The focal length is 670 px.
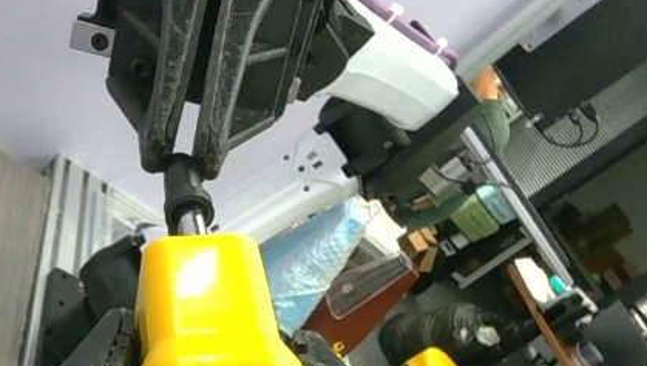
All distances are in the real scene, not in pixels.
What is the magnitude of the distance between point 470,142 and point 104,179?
1.792 feet

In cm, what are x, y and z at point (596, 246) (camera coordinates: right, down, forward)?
(161.7, 39.3, 420.3)

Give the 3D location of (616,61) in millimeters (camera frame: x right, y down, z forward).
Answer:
(398, -163, 995)

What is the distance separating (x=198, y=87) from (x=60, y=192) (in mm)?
694

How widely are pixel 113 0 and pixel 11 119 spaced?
659 millimetres

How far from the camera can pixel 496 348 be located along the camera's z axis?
3.45 m

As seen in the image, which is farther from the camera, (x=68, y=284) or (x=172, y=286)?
(x=68, y=284)

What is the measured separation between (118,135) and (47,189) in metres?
0.12

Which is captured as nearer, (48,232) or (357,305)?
(48,232)

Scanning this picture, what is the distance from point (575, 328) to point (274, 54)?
3.08 metres

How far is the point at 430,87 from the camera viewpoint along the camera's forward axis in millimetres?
529

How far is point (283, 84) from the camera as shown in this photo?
0.23 meters

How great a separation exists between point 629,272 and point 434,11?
3.58 m

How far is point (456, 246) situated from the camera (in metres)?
4.99

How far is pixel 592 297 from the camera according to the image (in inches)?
121.70

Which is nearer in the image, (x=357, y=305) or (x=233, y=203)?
(x=233, y=203)

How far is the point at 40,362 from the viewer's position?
58.8cm

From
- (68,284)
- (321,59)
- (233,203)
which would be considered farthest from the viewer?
(68,284)

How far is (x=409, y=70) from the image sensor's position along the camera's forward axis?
1.648 ft

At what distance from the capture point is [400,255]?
104.4 centimetres

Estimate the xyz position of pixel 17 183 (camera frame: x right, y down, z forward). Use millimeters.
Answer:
(-360, -1, 749)

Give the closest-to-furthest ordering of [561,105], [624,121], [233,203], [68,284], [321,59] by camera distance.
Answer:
[321,59] < [233,203] < [68,284] < [561,105] < [624,121]

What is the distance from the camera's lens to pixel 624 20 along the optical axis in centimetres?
98.8
